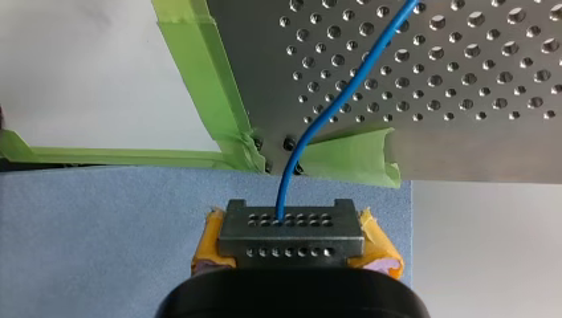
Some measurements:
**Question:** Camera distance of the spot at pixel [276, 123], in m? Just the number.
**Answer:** 0.326

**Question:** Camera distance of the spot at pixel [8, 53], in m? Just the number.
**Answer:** 0.352

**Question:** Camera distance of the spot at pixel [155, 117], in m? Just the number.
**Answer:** 0.362

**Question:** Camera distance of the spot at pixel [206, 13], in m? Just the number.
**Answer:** 0.267

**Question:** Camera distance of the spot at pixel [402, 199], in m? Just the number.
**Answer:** 0.415

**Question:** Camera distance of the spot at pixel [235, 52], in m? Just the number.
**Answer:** 0.284

